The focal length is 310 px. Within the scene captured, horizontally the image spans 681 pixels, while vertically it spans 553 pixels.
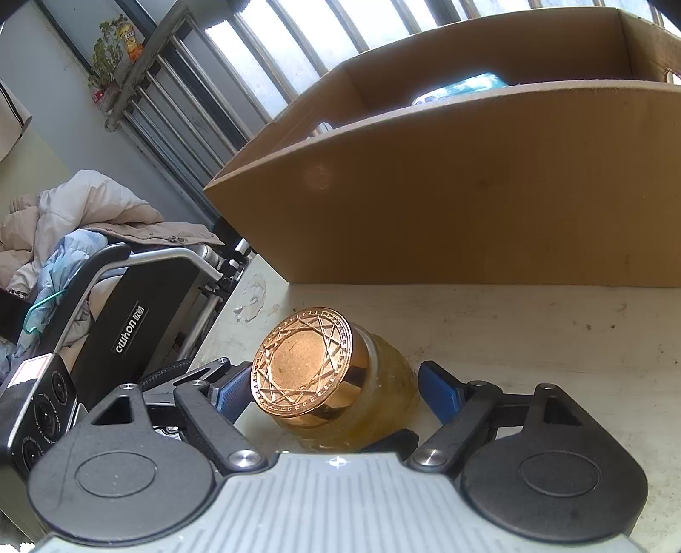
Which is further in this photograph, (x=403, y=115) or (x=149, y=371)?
(x=149, y=371)

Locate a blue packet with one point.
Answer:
(464, 87)

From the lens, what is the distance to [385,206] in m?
0.162

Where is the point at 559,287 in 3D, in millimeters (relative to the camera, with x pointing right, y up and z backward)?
(131, 1, -154)

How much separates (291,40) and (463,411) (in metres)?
0.806

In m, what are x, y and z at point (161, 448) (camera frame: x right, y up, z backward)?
(-0.038, -0.035, -0.054)

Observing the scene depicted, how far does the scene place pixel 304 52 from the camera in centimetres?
58.0

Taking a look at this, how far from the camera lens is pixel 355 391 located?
11.1cm

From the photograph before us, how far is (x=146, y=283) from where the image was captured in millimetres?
469

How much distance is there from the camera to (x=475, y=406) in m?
0.077

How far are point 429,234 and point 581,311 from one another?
0.331 ft

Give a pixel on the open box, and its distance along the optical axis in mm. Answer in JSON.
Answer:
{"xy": [468, 204], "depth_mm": 139}

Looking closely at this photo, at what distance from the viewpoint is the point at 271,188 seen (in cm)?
18.3

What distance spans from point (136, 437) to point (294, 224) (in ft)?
0.557

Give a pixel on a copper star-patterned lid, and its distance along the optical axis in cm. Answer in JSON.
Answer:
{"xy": [304, 362], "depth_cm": 12.3}

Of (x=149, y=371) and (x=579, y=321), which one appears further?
(x=149, y=371)

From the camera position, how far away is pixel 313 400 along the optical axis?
4.29 inches

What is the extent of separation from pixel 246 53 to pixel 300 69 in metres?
0.172

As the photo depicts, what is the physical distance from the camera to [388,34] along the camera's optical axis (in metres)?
0.486

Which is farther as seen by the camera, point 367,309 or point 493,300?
point 367,309
